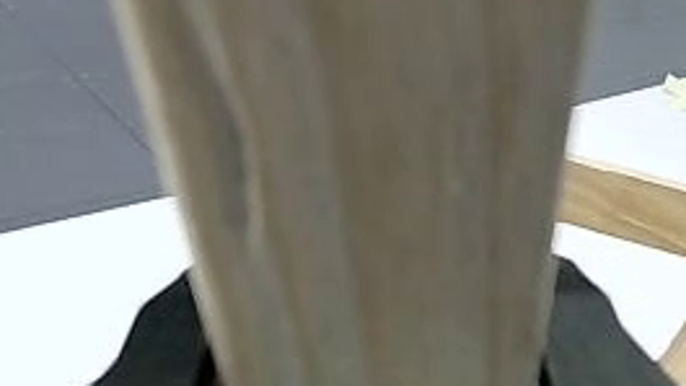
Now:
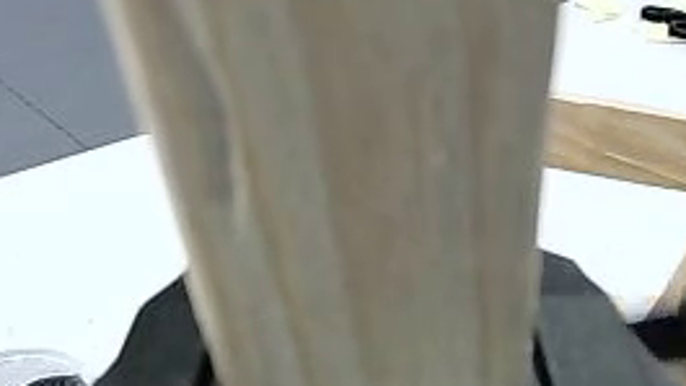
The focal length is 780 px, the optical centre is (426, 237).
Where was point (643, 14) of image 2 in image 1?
out of view
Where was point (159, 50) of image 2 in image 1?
on the gripper
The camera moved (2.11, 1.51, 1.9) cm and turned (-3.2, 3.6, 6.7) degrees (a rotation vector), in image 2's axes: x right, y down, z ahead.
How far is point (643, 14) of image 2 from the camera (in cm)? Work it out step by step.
In image 1: out of view, so can't triangulate
Depth ≈ 80.6 cm
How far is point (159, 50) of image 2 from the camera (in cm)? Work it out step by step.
In image 1: it moves with the camera, so can't triangulate
Depth ≈ 5.1 cm
